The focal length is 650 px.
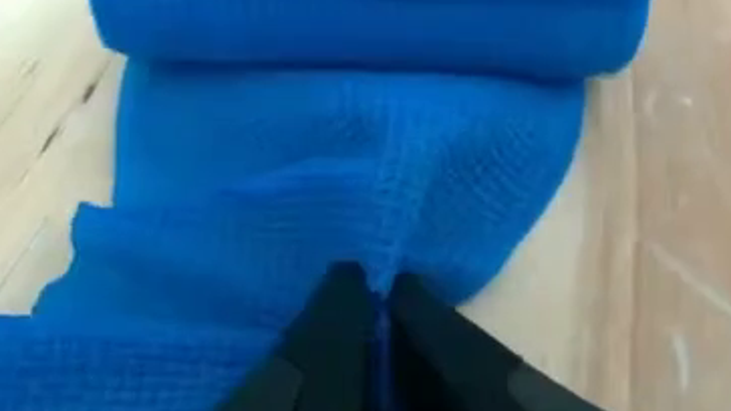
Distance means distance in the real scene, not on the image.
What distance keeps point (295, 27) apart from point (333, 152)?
0.029 m

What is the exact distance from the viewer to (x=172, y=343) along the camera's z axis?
0.104m

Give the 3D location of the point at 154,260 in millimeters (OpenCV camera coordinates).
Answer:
(-39, 10, 119)

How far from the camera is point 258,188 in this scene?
0.408 feet

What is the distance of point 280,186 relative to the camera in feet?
0.406

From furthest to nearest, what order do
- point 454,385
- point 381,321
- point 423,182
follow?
point 423,182
point 381,321
point 454,385

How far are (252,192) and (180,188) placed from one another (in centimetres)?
1.8

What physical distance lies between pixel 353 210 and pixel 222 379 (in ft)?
0.126

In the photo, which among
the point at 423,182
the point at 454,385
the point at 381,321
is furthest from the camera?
the point at 423,182

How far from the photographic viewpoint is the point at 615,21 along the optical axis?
135 mm

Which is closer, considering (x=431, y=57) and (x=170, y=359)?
(x=170, y=359)

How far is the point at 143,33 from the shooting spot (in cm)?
13.4

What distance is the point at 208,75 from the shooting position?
0.146 metres

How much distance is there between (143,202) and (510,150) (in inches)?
2.94

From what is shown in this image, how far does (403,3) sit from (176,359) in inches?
3.23

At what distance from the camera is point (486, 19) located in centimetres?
13.6

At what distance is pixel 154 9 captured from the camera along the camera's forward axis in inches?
5.15

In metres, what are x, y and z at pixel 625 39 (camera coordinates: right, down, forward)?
(0.053, -0.034, 0.138)

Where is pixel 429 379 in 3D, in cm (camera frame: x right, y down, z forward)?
(0.7, 2.0, 7.7)

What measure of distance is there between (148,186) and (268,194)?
29mm

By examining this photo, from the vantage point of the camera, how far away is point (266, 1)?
13.1 cm

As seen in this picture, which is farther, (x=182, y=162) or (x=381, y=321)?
(x=182, y=162)

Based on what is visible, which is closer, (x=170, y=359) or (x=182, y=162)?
(x=170, y=359)
